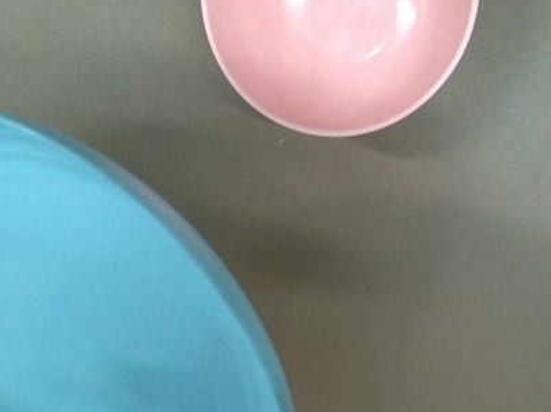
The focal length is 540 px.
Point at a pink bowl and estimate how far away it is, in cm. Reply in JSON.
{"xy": [339, 18], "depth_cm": 30.2}
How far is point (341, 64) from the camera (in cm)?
30.8
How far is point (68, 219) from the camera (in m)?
0.168
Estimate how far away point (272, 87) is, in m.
0.286
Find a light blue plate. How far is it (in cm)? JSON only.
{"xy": [82, 361], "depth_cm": 19.7}
